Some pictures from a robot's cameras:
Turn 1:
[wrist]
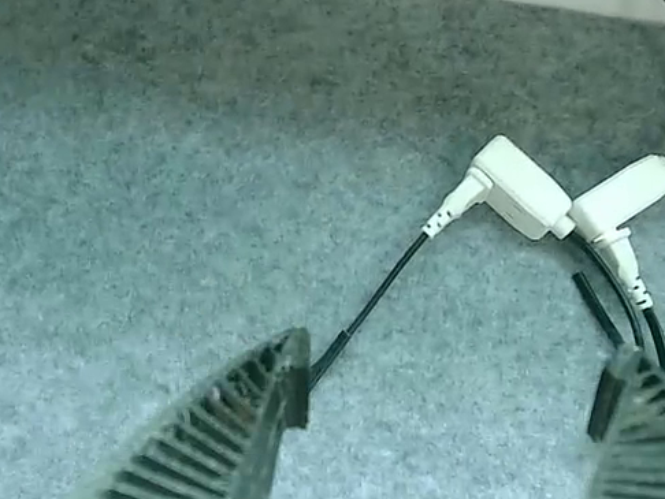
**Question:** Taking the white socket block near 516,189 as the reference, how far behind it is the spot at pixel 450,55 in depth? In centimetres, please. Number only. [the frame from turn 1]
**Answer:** 5.3

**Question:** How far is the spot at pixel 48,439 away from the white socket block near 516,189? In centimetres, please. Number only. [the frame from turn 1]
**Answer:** 24.4

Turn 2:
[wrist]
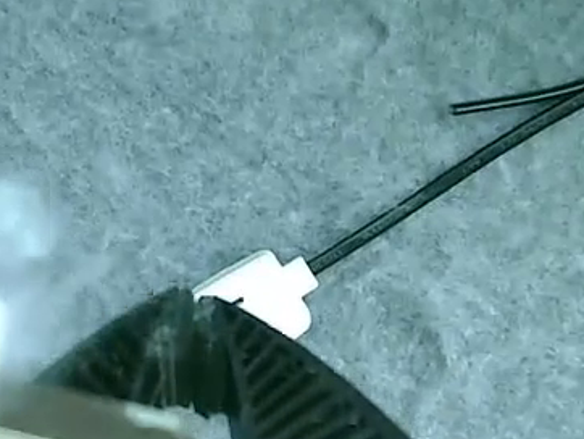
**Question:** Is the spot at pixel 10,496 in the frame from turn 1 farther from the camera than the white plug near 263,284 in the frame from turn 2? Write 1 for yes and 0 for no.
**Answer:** 1

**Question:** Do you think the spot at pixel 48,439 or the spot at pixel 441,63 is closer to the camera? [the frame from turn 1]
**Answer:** spot at pixel 48,439

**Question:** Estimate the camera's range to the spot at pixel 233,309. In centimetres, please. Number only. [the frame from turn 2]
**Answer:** 12.5

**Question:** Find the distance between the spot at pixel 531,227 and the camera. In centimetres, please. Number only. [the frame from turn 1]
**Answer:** 29.5

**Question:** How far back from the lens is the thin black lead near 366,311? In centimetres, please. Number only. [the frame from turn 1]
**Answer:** 29.5

